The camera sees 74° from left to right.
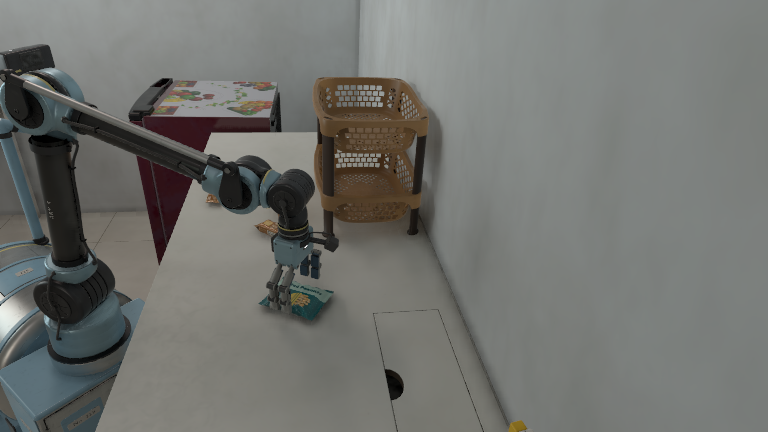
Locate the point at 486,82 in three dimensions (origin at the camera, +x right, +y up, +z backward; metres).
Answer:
(0.193, 0.252, -0.955)

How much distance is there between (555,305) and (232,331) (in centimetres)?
66.9

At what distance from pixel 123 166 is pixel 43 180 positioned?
2.158 meters

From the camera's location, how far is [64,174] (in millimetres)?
1094

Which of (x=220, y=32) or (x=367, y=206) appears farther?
(x=220, y=32)

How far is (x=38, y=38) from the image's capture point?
104.34 inches

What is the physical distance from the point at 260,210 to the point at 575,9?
1089mm

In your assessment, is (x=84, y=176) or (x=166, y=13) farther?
(x=84, y=176)

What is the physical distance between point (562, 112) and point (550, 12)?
146 mm

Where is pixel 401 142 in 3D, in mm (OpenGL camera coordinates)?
(45, 190, -1308)

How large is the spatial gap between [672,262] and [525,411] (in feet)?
1.445

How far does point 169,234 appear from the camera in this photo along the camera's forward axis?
7.477ft

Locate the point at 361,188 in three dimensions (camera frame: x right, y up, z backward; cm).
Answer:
(-7.2, 8.7, -161.1)

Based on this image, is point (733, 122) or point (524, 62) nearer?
point (733, 122)

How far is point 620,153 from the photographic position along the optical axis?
0.561 meters

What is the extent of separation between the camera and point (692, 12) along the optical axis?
45.3cm

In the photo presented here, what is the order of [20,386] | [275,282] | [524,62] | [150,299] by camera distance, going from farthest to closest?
[20,386] → [150,299] → [275,282] → [524,62]

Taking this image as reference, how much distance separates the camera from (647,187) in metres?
0.519

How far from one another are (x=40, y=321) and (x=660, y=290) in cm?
151.6

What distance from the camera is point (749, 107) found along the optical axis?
398mm

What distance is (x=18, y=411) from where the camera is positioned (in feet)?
4.288

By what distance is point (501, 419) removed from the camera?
906 mm

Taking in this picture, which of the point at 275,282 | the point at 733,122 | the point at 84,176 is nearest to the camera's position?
the point at 733,122
